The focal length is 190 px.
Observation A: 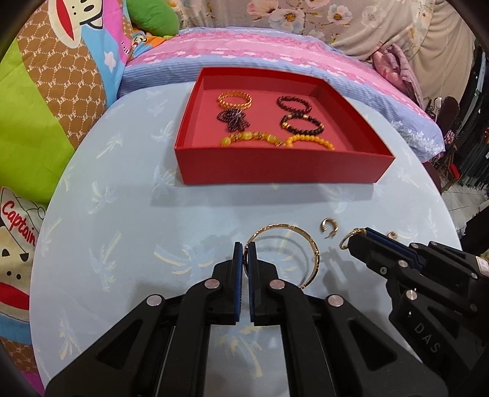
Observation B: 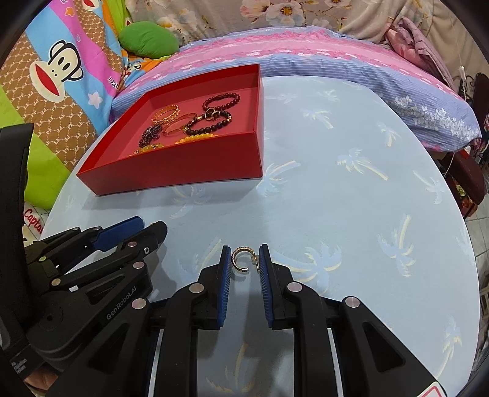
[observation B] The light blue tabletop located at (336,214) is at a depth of 5.5 inches.
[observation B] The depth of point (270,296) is 3.0 inches.
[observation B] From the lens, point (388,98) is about 12.0 inches away.
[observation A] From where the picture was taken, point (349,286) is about 5.4 inches away.
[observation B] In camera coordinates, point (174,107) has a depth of 12.1 inches.
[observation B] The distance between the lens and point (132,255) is 3.8 inches.
